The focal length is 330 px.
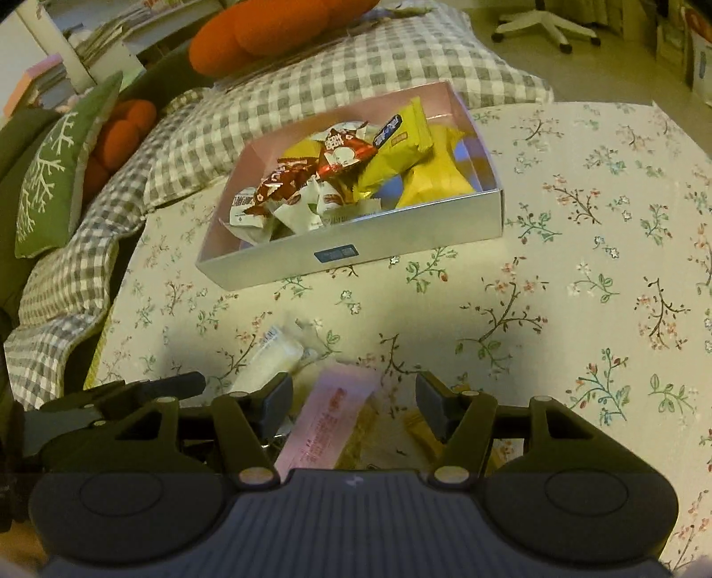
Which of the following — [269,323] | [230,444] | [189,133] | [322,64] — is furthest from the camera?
[189,133]

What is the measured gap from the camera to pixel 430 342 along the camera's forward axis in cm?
20.6

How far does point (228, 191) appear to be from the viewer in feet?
1.057

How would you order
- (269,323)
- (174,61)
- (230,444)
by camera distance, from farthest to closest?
1. (174,61)
2. (269,323)
3. (230,444)

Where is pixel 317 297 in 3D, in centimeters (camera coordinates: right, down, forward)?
(-2.8, -0.4, 26.1)

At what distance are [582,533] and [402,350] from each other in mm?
177

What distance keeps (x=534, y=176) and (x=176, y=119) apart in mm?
690

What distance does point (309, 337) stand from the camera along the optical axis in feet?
0.803

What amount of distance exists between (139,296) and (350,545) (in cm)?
41.7

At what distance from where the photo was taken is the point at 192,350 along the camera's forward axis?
281 millimetres

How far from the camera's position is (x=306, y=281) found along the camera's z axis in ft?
0.894

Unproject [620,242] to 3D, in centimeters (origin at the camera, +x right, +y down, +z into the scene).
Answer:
(20.2, -4.5, 18.6)

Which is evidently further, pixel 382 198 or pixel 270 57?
pixel 270 57

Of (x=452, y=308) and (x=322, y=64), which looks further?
(x=322, y=64)

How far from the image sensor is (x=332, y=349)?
0.232m

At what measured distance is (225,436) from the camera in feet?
0.229

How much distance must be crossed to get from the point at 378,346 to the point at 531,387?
102 mm

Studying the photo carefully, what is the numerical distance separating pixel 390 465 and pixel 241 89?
1.772 feet

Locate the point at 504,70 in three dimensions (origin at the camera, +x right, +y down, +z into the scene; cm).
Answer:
(18.0, -27.5, 29.1)

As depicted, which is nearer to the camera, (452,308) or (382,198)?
(452,308)

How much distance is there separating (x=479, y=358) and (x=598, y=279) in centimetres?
10.5

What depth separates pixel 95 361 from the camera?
1.081 ft

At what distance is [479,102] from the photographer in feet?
1.018
